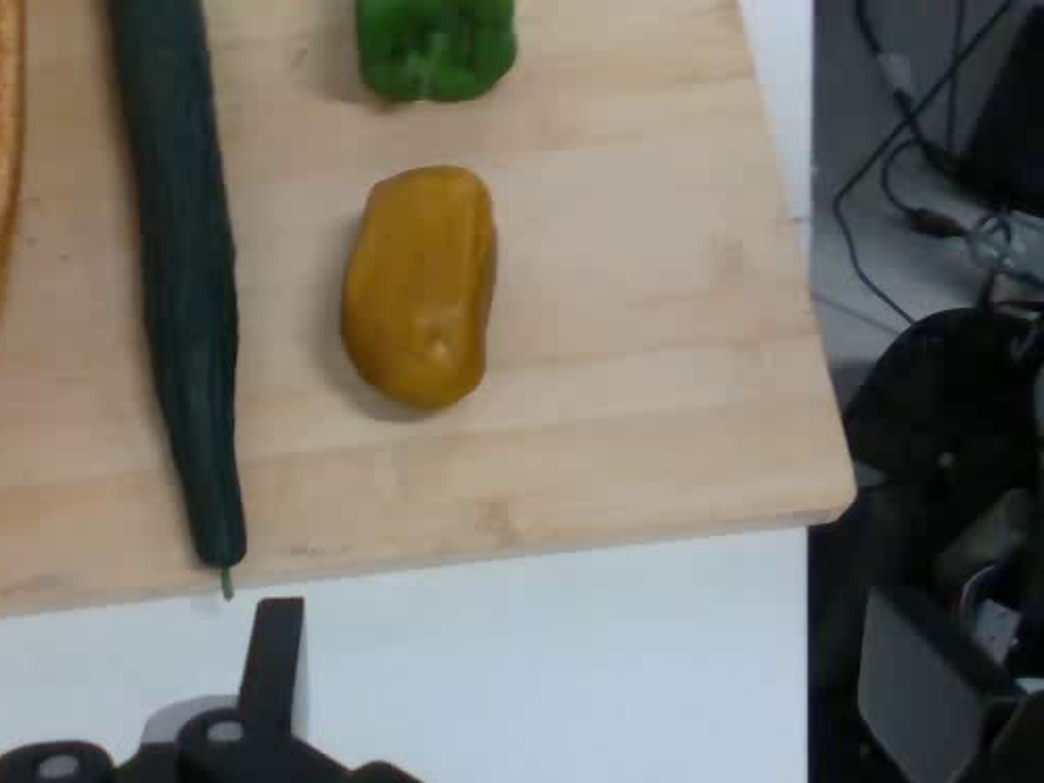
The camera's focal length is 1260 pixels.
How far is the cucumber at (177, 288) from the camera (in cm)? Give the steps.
True span: about 3.6 cm
Edges: (140, 293), (236, 281)
Apparent span = sqrt((236 - 140)^2 + (293 - 281)^2) = 97 px
Distance from the camera = focal length * true span / apparent span = 1260 * 3.6 / 97 = 46.8 cm
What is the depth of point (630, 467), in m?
0.467
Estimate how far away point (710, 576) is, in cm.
45.6
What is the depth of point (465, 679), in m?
0.444
